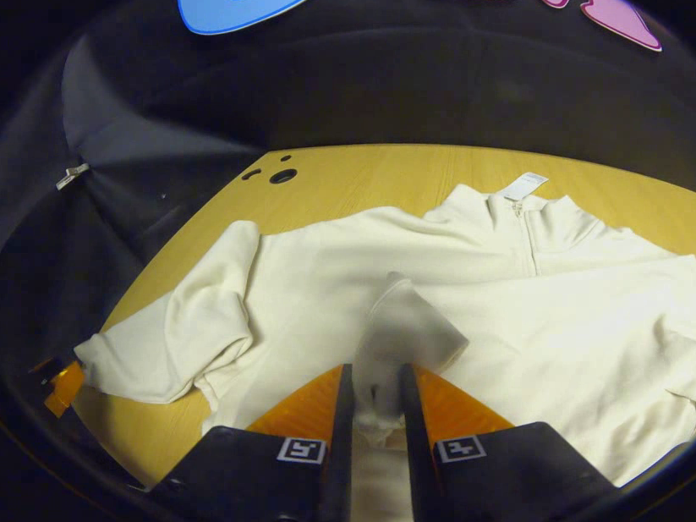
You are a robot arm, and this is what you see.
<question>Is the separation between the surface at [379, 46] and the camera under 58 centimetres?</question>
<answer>yes</answer>
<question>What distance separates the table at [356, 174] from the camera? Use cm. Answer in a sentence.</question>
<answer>The table at [356, 174] appears at a camera distance of 45.4 centimetres.</answer>
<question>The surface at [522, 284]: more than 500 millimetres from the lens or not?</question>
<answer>no</answer>
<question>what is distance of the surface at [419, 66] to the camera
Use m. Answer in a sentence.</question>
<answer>Looking through the camera, the surface at [419, 66] is about 0.303 metres away.</answer>
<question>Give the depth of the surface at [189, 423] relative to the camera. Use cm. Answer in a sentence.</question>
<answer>The distance from the camera to the surface at [189, 423] is 19.0 centimetres.</answer>
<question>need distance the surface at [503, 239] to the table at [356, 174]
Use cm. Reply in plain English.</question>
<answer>Straight-line distance, the surface at [503, 239] to the table at [356, 174]: 28.7 centimetres.</answer>
